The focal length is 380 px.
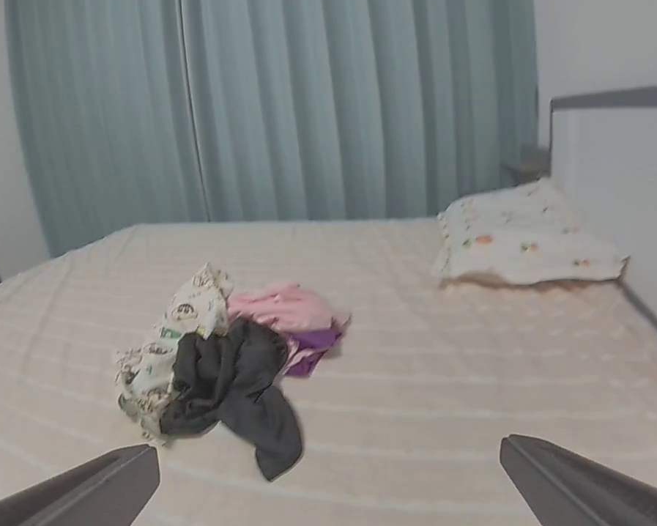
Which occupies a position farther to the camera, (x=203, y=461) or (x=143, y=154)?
(x=143, y=154)

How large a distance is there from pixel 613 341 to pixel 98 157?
2.703m

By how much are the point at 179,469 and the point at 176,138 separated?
1.938 metres

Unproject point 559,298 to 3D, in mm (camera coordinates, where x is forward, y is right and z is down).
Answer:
(756, 507, 78)

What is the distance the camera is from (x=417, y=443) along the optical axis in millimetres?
462

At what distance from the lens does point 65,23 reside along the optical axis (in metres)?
1.889

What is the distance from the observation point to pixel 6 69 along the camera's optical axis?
2082 millimetres

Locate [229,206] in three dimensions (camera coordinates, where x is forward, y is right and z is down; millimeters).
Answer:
(2064, -550, -312)

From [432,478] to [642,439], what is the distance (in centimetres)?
29.3

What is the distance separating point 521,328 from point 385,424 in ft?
1.148

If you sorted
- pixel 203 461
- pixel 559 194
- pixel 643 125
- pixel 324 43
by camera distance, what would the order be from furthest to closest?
pixel 324 43 > pixel 559 194 > pixel 643 125 > pixel 203 461

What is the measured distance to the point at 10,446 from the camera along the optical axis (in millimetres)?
458

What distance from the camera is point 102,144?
214.0cm

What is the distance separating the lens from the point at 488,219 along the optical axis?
3.491ft

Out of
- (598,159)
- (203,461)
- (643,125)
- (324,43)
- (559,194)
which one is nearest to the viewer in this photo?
(203,461)

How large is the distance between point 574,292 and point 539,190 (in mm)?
560

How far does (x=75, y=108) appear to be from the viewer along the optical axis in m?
2.094

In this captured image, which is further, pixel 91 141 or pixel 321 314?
pixel 91 141

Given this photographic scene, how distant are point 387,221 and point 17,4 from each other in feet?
10.063

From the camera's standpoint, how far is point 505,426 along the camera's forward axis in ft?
1.521

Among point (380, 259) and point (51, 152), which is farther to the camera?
point (51, 152)

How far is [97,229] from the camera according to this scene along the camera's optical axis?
2410 mm

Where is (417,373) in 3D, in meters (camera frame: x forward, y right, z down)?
(0.595, 0.144, 0.179)
